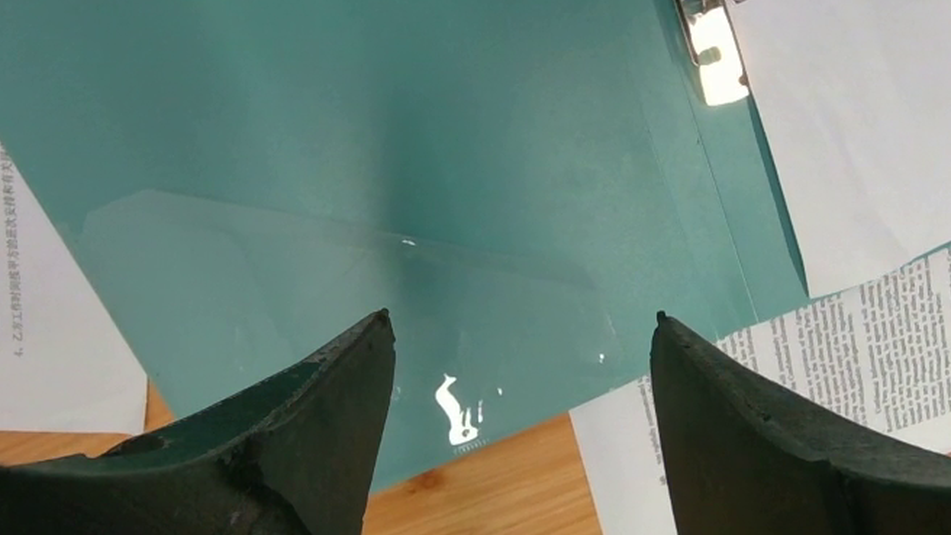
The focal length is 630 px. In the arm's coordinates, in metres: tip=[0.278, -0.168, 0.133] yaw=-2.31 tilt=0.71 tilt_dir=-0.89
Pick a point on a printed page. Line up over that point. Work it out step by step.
Printed page: at (22, 364)
Where the gripper would land: (485, 242)
Error right in the image ≈ -0.190 m
Error up in the image ≈ -0.049 m
Image right, in the arm's axes = (cos(yaw), sin(yaw)) = (cos(-2.31), sin(-2.31)) = (-0.674, -0.739)
Image up, in the arm's axes = (-sin(yaw), cos(yaw)) = (0.739, -0.674)
Move = error right * image right + error up * image up = -0.190 * (-0.674, -0.739) + (-0.049) * (0.739, -0.674) = (0.092, 0.173) m
New position = tip + move = (0.278, -0.168) + (0.092, 0.173) = (0.370, 0.005) m
Distance to move = sqrt(0.092^2 + 0.173^2) = 0.196 m
Lined up before moving (within 0.02 m)? 0.196 >= 0.02, so no
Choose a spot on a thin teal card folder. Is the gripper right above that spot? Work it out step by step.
Thin teal card folder: at (342, 109)
Where the gripper would land: (485, 242)
Error right in the image ≈ -0.058 m
Error up in the image ≈ 0.054 m
Image right, in the arm's axes = (cos(yaw), sin(yaw)) = (cos(-2.31), sin(-2.31)) = (-0.674, -0.739)
Image up, in the arm's axes = (-sin(yaw), cos(yaw)) = (0.739, -0.674)
Move = error right * image right + error up * image up = -0.058 * (-0.674, -0.739) + 0.054 * (0.739, -0.674) = (0.079, 0.006) m
New position = tip + move = (0.278, -0.168) + (0.079, 0.006) = (0.357, -0.162) m
Distance to move = sqrt(0.079^2 + 0.006^2) = 0.079 m
Lined up (within 0.02 m)? 0.079 >= 0.02, so no
